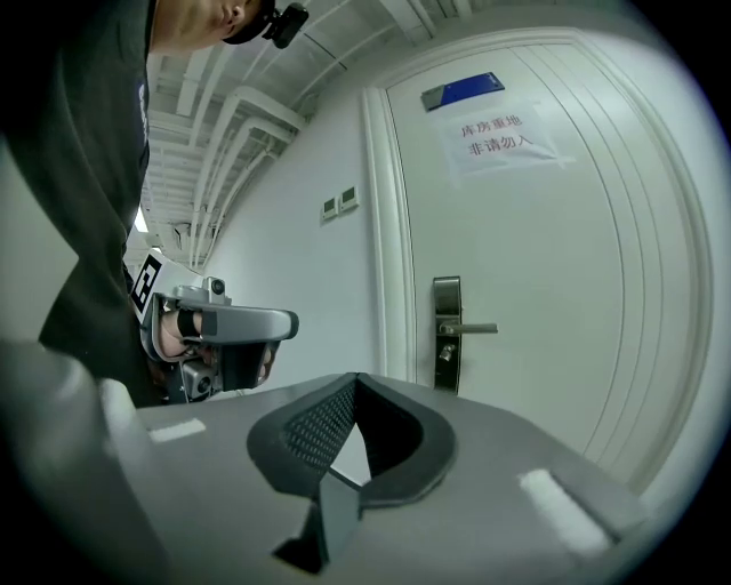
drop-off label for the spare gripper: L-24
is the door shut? Yes, it's shut.
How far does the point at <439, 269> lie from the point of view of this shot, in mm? 459
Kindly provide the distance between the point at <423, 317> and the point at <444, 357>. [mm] 129
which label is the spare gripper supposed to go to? The spare gripper goes to L-24.
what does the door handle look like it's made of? It looks like metal.
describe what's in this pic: A fisheye view from a gripper facing a closed pale door with a paper sign, while a person in dark clothing holds another gripper device on the left.
